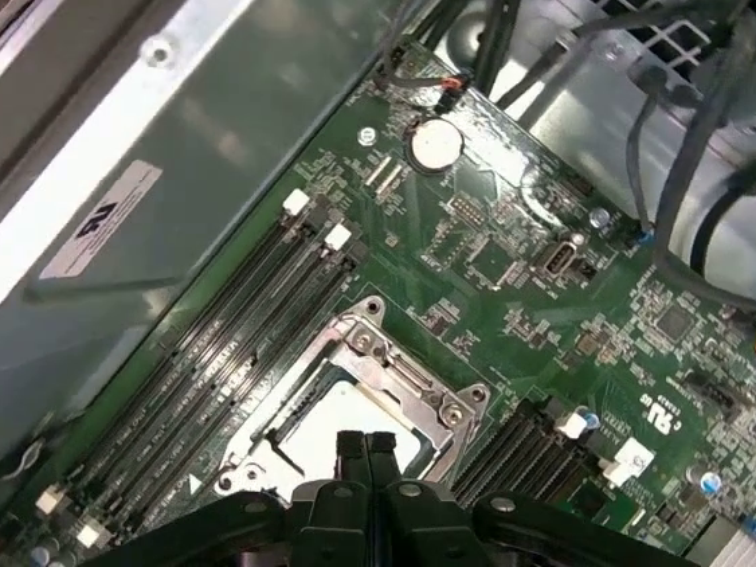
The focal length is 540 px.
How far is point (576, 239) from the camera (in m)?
0.206
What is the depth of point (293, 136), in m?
0.201
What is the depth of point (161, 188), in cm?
12.3
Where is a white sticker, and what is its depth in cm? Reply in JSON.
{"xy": [116, 204], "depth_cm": 10.8}
